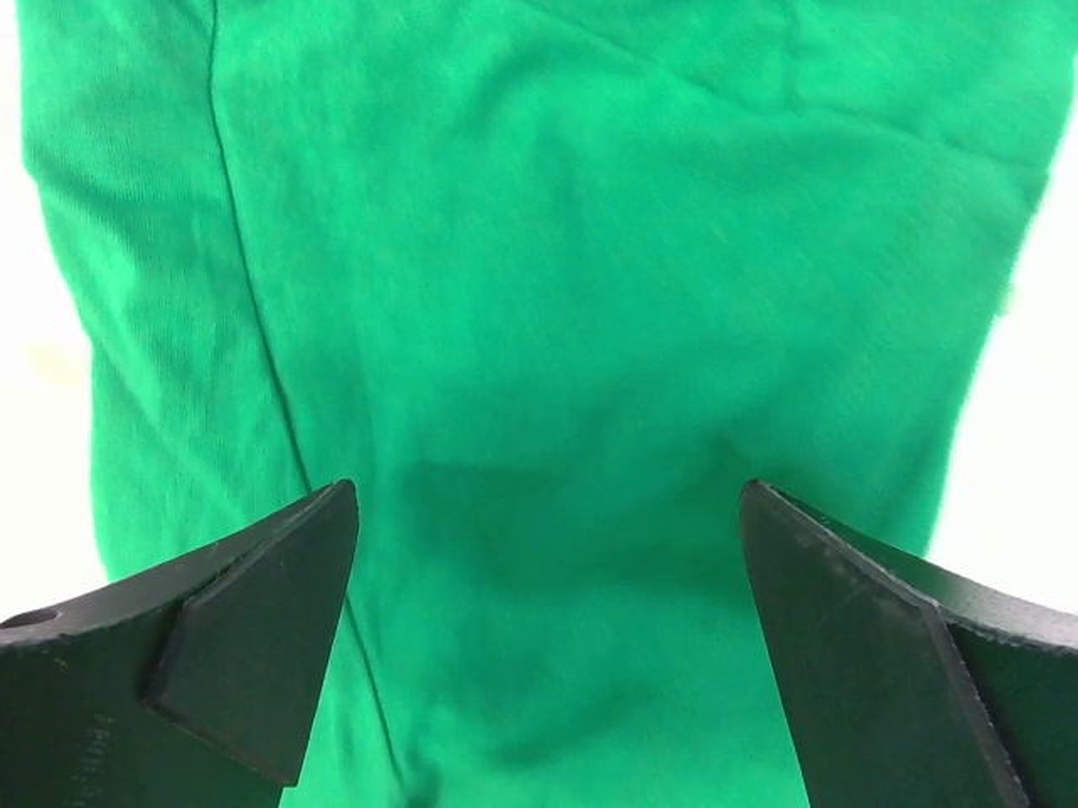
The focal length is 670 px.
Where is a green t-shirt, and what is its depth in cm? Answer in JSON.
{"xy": [548, 270], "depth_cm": 15.5}
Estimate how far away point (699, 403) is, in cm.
15.4
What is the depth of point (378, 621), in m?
0.177
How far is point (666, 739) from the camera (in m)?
0.167
